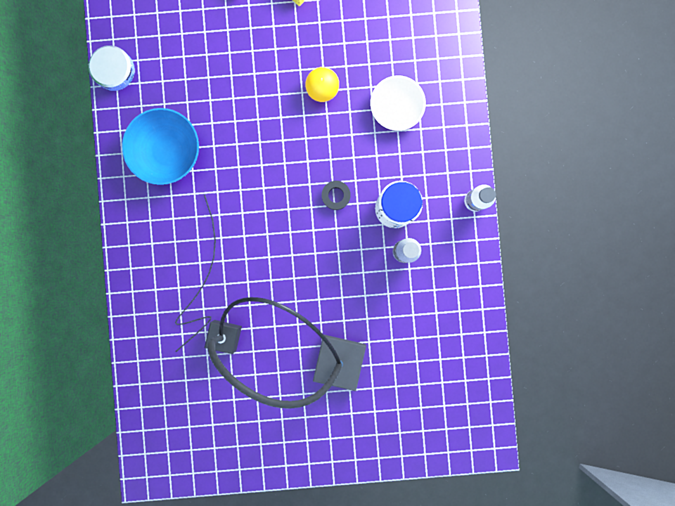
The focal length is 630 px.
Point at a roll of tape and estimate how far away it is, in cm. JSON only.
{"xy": [342, 188], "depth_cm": 129.0}
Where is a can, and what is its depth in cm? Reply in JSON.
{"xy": [111, 68], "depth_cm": 127.8}
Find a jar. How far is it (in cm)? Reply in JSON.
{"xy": [399, 204], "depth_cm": 116.3}
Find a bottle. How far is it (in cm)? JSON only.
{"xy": [480, 198], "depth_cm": 120.1}
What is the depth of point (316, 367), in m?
1.27
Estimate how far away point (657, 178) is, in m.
2.05
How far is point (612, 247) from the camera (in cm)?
204.9
